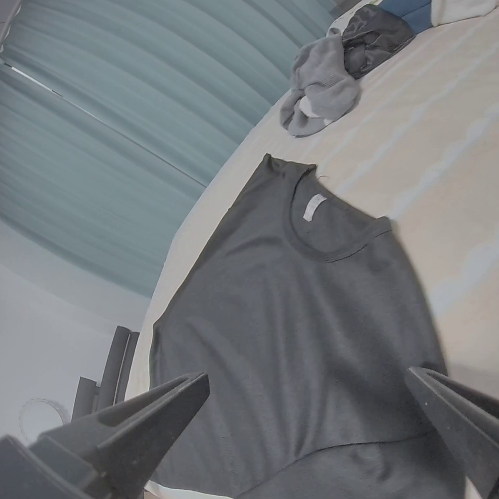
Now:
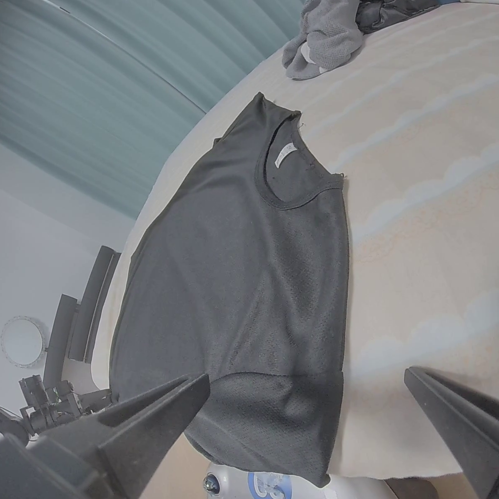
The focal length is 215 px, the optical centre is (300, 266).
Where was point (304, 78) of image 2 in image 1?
[309, 133]
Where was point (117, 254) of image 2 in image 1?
[135, 334]
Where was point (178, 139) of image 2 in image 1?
[182, 214]
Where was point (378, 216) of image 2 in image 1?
[476, 263]
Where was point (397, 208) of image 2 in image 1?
[493, 249]
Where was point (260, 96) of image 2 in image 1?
[268, 156]
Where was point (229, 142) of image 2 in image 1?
[245, 204]
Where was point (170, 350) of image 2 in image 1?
[227, 456]
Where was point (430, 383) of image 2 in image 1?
on the gripper
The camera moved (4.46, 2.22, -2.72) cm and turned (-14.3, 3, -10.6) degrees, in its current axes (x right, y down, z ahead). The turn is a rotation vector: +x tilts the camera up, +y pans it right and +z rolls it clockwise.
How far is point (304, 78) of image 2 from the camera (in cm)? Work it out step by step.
In image 1: (309, 133)
Lens distortion: too large to triangulate
Depth ≈ 31.0 cm
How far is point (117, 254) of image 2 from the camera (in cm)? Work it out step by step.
In image 1: (135, 334)
Lens distortion: too large to triangulate
Depth ≈ 186.5 cm
